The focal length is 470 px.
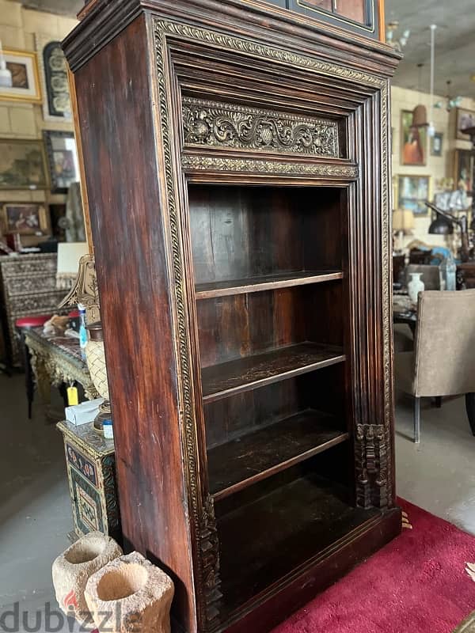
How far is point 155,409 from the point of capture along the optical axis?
4.97 feet

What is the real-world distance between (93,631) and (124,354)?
3.41ft

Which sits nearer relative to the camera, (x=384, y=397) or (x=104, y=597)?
(x=104, y=597)

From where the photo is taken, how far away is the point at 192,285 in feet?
4.66

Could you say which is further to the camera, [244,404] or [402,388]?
[402,388]

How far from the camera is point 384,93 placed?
1.87 meters

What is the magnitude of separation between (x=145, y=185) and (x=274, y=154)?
1.62 feet

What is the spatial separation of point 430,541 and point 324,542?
525 mm

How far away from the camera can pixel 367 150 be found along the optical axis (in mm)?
1871

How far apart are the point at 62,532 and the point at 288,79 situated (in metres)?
2.27

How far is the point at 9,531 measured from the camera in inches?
93.4

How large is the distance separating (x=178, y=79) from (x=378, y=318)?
1.20 metres

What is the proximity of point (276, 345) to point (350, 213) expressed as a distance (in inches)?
27.6

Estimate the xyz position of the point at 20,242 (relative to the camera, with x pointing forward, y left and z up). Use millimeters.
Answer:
(5434, 2515, 857)

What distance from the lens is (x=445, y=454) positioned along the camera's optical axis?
9.51 ft

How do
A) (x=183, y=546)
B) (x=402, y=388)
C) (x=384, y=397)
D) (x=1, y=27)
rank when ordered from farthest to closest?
(x=1, y=27)
(x=402, y=388)
(x=384, y=397)
(x=183, y=546)

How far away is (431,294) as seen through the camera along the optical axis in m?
2.81

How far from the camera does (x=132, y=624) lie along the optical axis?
1402 millimetres

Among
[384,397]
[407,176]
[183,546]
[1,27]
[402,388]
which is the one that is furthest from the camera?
[407,176]

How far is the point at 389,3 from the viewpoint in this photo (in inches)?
211

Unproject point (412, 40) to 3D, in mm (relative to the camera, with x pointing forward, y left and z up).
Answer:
(6496, -2415, 3817)

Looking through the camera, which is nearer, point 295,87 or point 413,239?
point 295,87

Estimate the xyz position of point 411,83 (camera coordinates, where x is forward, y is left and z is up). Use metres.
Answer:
(8.43, -3.12, 4.19)
